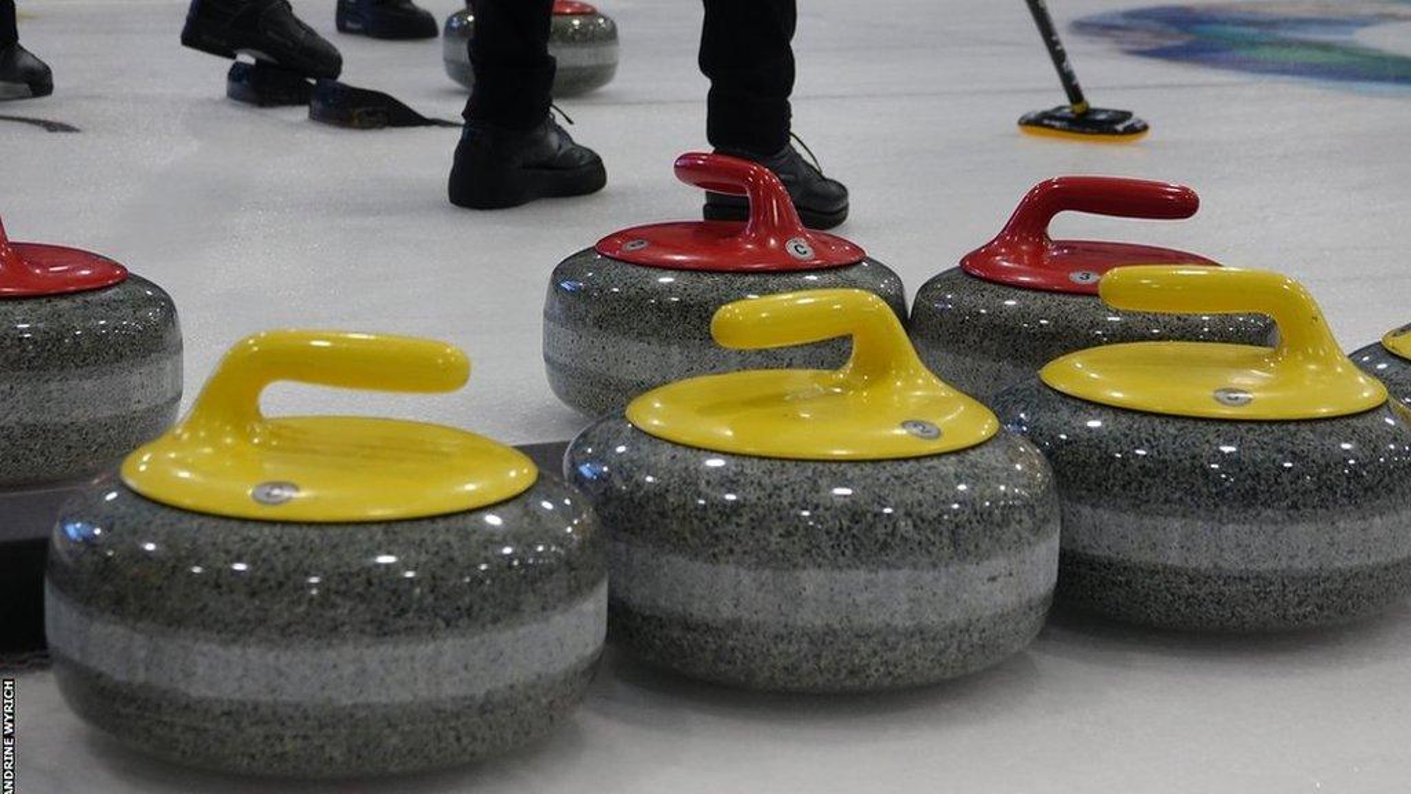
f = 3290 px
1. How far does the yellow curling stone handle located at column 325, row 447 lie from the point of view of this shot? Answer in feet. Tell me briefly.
6.1 ft or so.
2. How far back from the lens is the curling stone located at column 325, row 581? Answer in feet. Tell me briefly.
5.7 ft, roughly.
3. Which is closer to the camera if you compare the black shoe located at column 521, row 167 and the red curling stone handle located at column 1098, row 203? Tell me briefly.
The red curling stone handle, I think.
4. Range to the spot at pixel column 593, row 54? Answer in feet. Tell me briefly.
17.3 ft or so.
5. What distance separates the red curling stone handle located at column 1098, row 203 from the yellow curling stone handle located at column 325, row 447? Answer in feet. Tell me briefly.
2.5 ft
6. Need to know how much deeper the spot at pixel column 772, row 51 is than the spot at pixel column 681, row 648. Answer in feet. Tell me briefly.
Around 5.5 ft deeper.
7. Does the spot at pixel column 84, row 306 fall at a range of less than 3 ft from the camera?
No
